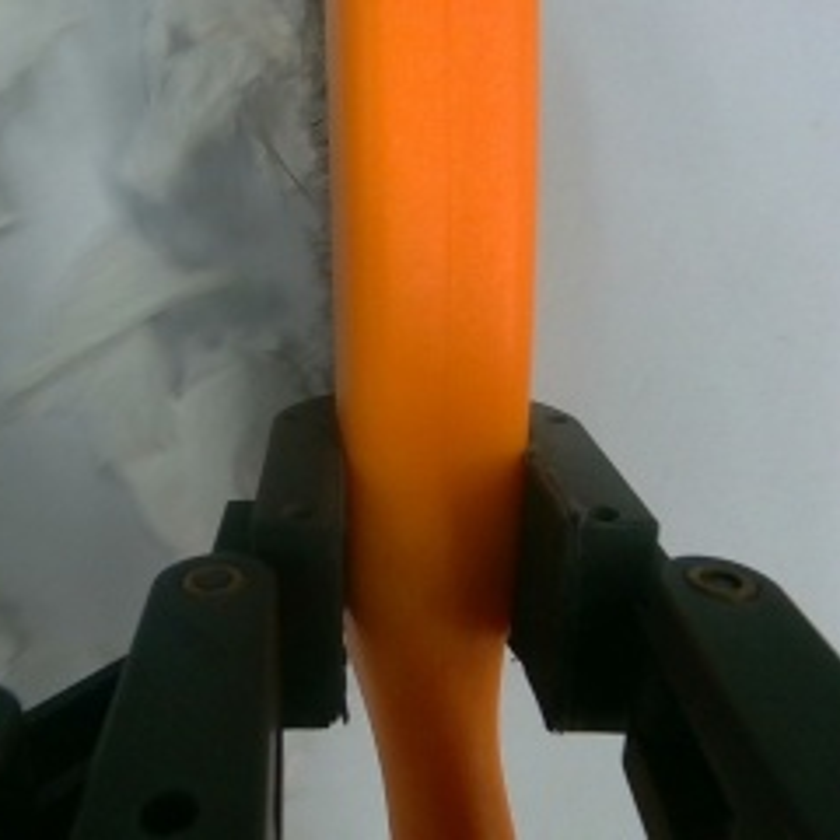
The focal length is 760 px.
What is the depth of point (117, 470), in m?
0.15
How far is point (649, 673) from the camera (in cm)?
7.4
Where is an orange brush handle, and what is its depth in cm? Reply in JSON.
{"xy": [432, 61], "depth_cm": 8.0}
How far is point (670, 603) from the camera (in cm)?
6.9
